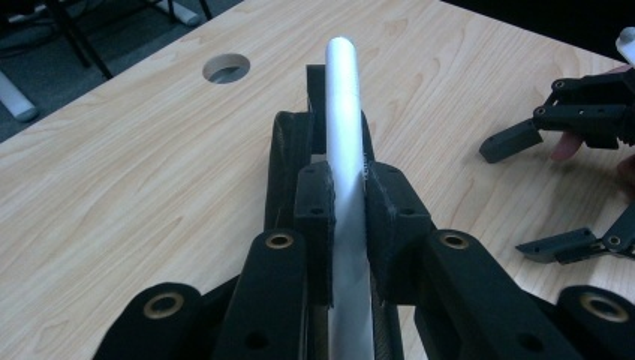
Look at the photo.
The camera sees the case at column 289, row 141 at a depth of 200 millimetres.
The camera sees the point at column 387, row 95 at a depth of 309 millimetres.
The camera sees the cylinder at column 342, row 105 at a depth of 123 millimetres.
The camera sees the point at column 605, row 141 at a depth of 226 millimetres.
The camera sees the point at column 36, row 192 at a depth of 260 millimetres.
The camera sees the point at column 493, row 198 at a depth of 243 millimetres.
